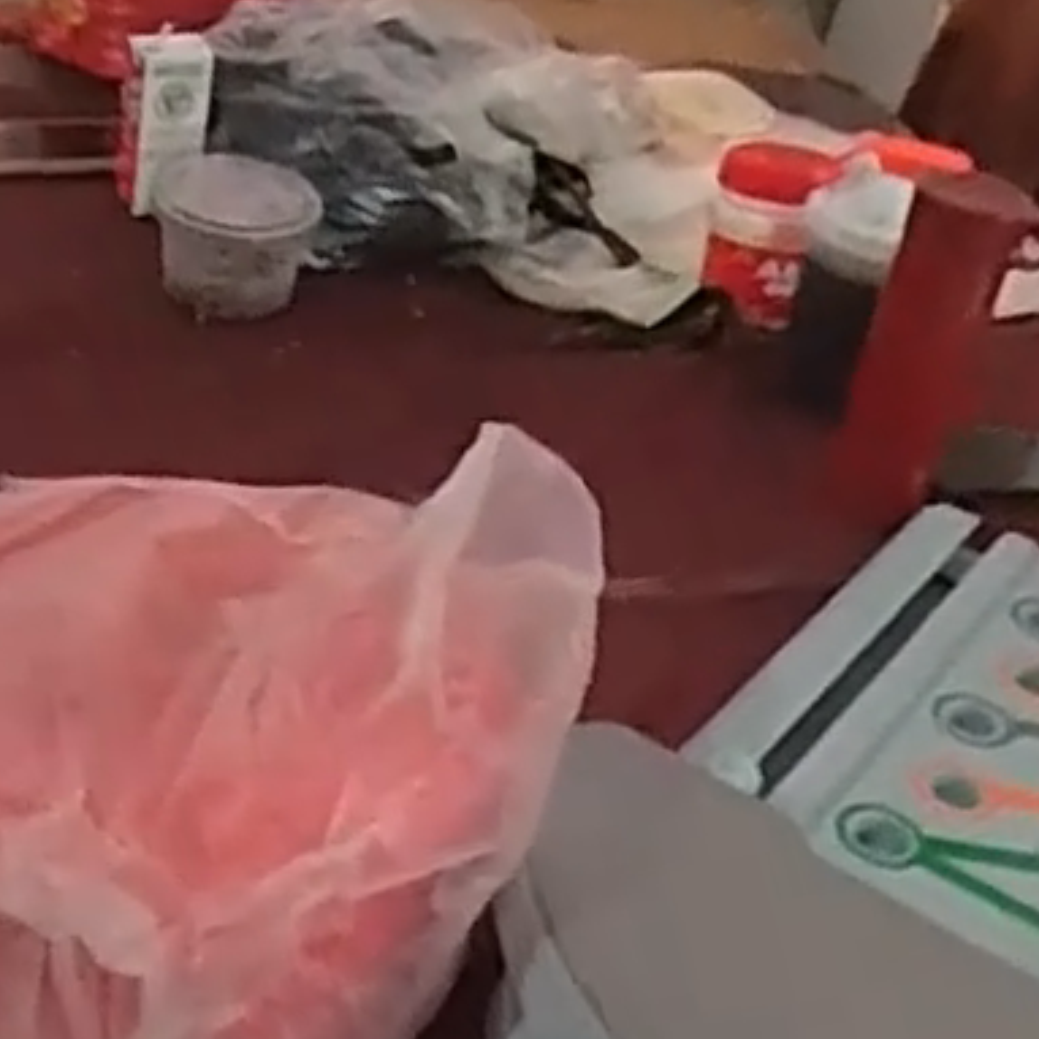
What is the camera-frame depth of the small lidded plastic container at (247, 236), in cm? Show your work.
Opposite edges: (153, 216), (322, 216)
True size across the line of sight ≈ 11.9 cm
Size in the image = 322 - 153 = 169 px
Focal length ≈ 1760 px
Distance = focal length · true size / size in the image = 1760 · 11.9 / 169 = 123.9 cm
